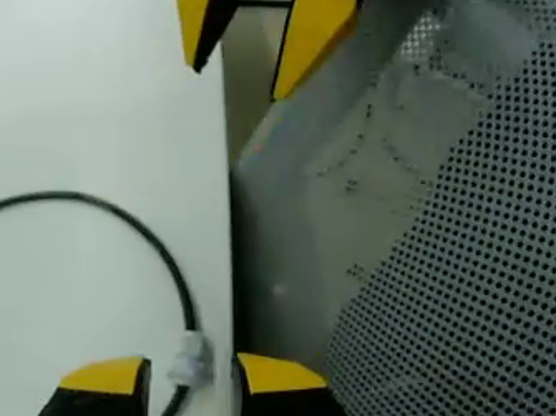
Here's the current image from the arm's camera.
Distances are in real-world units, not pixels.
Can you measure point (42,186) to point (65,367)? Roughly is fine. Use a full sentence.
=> Point (42,186) and point (65,367) are 15 centimeters apart.
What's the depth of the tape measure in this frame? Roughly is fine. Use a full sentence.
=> I can't spot any tape measure.
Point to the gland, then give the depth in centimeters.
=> (188,362), 18 centimeters
